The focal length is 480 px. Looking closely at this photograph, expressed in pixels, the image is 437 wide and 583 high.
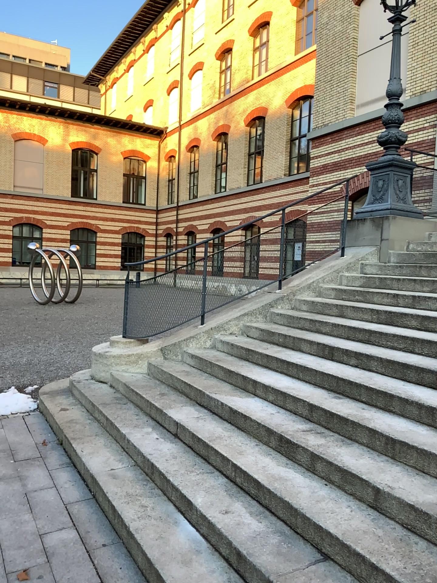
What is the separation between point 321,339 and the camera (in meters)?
4.34

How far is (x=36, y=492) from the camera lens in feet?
11.2

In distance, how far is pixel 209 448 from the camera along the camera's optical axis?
3305 mm

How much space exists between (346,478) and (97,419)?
100 inches

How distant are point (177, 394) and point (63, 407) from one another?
134cm

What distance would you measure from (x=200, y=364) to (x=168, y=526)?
7.09 ft

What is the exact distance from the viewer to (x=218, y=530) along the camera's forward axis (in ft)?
8.25

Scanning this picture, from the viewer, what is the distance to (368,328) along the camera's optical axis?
4.29 meters

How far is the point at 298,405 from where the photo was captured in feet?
11.7

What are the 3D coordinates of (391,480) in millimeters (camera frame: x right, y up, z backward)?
(883, -992, -2453)

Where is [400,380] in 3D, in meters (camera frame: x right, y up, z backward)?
(1.28, -0.66, -3.37)

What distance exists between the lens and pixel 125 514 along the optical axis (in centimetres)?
285

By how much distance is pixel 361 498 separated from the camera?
249cm

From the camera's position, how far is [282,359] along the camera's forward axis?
14.2 feet

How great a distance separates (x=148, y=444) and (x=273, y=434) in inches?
38.4

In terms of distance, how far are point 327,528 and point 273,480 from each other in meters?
0.48

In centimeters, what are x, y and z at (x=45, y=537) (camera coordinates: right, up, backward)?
(-103, -150, -288)
